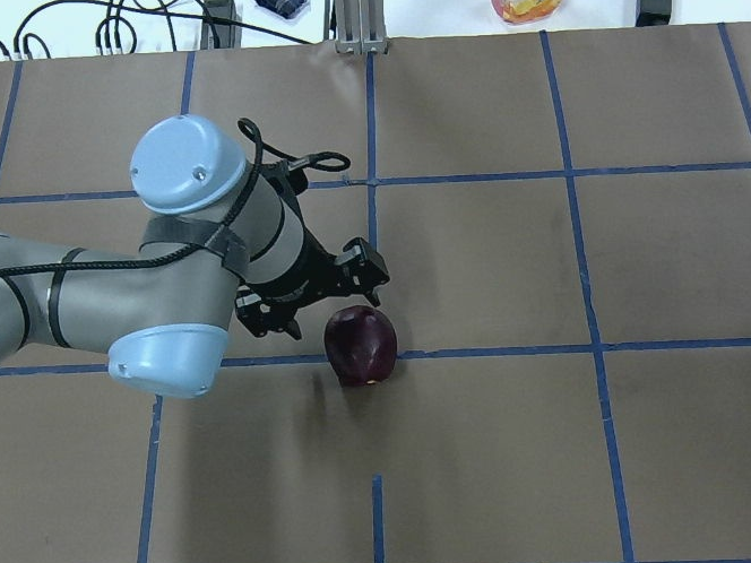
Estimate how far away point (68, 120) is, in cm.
105.0
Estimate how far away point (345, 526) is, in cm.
80.4
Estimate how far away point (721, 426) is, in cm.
82.9
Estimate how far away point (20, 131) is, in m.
1.04
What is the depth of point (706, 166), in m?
0.96
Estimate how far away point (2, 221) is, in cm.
99.0
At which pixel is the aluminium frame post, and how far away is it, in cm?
(360, 25), 102.6 cm
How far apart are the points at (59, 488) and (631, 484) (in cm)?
59.7
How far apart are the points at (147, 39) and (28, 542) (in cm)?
78.5
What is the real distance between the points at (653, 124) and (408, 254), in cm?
35.9
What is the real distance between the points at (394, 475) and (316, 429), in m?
0.10
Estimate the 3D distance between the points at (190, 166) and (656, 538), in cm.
56.9
